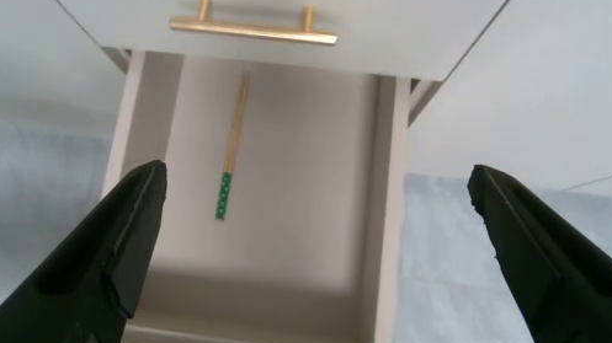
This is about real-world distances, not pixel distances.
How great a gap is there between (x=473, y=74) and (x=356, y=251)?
301 mm

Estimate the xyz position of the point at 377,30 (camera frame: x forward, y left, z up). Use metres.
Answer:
(0.364, -0.063, 0.126)

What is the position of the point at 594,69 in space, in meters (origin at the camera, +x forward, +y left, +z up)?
(0.396, -0.276, 0.098)

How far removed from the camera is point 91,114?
701 millimetres

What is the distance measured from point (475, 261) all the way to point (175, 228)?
66.6cm

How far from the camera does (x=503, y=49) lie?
37.6 centimetres

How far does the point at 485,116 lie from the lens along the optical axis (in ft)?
1.77

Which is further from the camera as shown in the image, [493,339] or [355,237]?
[493,339]

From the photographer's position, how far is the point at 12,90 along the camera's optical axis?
61.1cm

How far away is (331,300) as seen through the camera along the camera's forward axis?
59.3 centimetres

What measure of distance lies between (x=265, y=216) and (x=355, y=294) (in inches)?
6.97

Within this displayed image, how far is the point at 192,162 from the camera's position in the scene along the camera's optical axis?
0.63 meters

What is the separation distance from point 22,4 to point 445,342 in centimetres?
93.4

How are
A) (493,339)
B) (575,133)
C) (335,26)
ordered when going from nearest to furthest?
(335,26), (575,133), (493,339)

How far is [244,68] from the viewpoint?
0.65 metres

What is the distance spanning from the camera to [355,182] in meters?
0.63

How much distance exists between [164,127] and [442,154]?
487 millimetres

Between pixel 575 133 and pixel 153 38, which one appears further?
pixel 575 133

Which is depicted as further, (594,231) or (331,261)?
(594,231)

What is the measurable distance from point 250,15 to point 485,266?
0.80 metres

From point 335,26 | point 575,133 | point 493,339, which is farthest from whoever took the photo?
point 493,339

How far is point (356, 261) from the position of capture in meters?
0.60

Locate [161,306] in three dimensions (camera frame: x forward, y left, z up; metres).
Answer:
(0.590, 0.217, -0.204)
